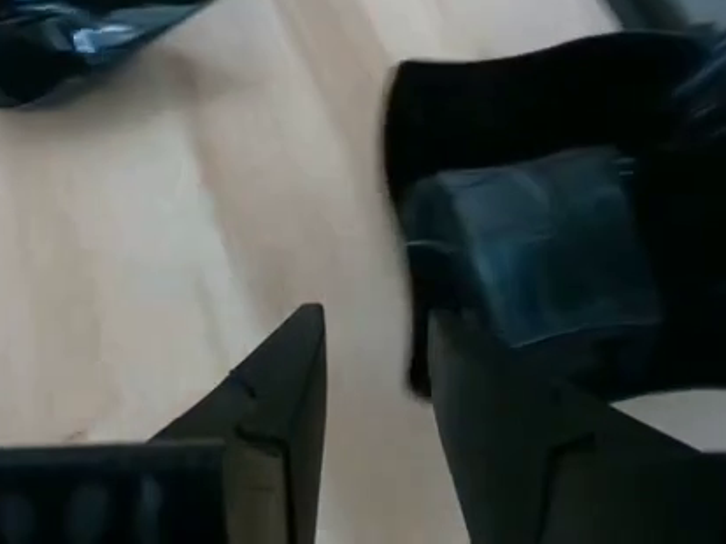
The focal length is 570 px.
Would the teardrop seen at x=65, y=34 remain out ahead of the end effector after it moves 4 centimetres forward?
Yes
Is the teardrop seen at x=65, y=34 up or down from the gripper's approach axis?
Up
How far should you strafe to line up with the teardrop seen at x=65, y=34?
Left 9.4 centimetres
